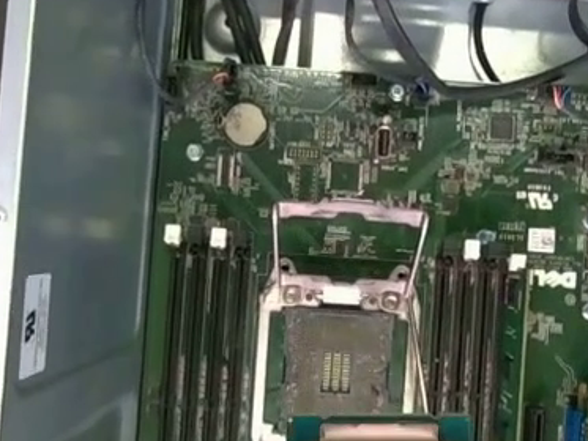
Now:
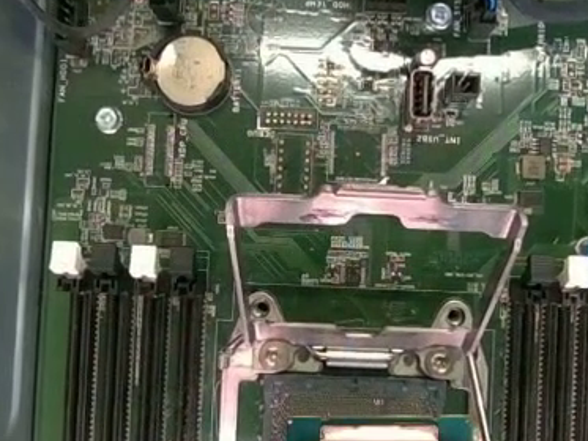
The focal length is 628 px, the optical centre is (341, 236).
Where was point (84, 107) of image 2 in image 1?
[179, 144]
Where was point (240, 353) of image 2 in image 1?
[271, 294]
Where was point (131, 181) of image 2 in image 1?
[207, 189]
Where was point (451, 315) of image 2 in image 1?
[400, 275]
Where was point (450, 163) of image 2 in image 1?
[401, 183]
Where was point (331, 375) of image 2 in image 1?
[325, 309]
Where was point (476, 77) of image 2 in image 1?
[417, 132]
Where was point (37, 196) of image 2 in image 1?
[151, 196]
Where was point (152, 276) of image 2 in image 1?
[222, 246]
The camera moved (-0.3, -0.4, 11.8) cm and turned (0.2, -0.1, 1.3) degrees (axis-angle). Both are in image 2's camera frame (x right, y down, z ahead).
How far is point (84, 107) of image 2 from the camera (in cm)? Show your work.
In image 1: (179, 144)
Lens distortion: small
Corrected for the turn = (179, 144) rotated by (-0.2, 0.1, -1.3) degrees = (178, 150)
Parallax in x = 178 − 84 = 94 px
Pixels from centre = 178 − 341 = -163 px
Depth = (focal length × move right − pixels from centre × move ahead) ÷ parallax = (628 × (-0.3) − (-163) × 11.8) ÷ 94 = (-188.4 − (-1923.4)) ÷ 94 = 1735 ÷ 94 = 18.5 cm
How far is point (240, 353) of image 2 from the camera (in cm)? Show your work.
In image 1: (271, 294)
Lens distortion: small
Corrected for the turn = (271, 294) rotated by (-0.2, 0.1, -1.3) degrees = (273, 298)
Parallax in y = 298 − 353 = -55 px
Pixels from centre = 298 − 236 = 62 px
Depth = (focal length × move down − pixels from centre × move ahead) ÷ parallax = (628 × (-0.4) − 62 × 11.8) ÷ (-55) = (-251.2 − 731.6) ÷ (-55) = -982.8 ÷ (-55) = 17.9 cm
